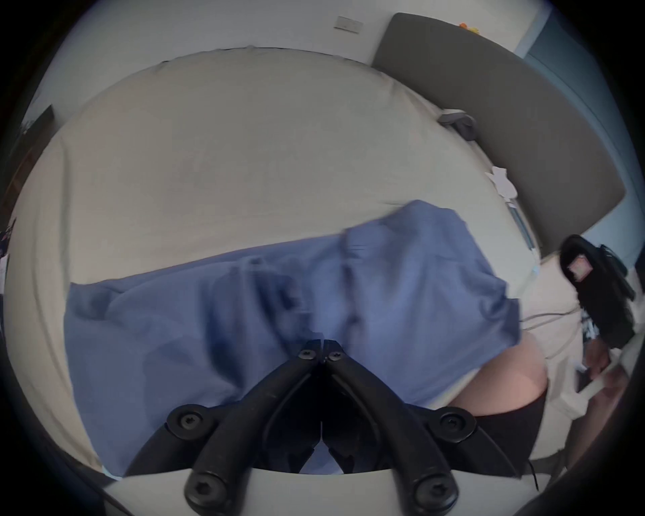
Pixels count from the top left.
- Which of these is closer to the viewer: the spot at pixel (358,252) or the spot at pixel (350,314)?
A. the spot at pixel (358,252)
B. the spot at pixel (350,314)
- B
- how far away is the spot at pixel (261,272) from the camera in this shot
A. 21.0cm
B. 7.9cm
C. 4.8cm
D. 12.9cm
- D
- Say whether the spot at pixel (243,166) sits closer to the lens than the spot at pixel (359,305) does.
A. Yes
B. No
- B
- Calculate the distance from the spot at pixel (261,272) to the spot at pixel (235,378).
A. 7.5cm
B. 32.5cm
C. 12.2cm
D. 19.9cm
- A
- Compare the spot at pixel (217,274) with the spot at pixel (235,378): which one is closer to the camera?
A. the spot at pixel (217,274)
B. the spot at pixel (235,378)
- B
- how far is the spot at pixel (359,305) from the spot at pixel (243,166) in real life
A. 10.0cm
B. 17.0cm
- B
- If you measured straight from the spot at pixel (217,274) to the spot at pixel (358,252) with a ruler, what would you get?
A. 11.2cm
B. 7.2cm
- A
